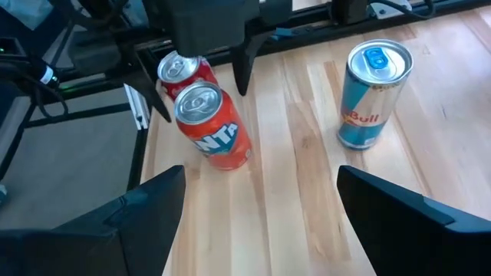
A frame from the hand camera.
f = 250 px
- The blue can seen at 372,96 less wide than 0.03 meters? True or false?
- False.
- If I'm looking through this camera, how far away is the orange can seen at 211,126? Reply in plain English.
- I'd estimate 0.252 meters.
